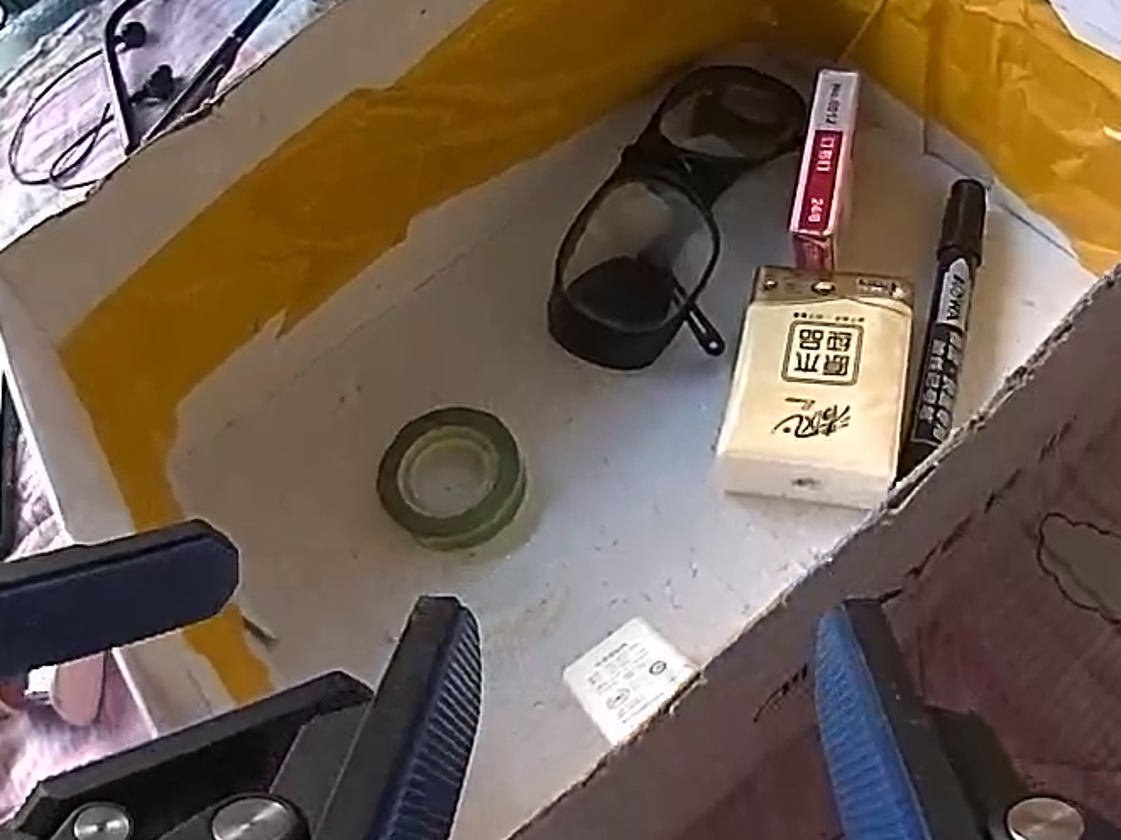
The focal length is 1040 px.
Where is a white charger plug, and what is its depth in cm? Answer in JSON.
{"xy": [626, 678], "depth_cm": 26.4}
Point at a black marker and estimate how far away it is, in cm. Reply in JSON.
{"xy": [946, 325], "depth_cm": 32.6}
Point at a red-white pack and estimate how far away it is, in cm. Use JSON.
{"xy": [822, 174], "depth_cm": 33.5}
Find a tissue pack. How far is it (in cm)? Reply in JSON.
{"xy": [814, 384], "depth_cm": 30.8}
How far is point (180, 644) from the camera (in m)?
0.214
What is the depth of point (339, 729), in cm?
9.4
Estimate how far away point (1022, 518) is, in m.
0.270
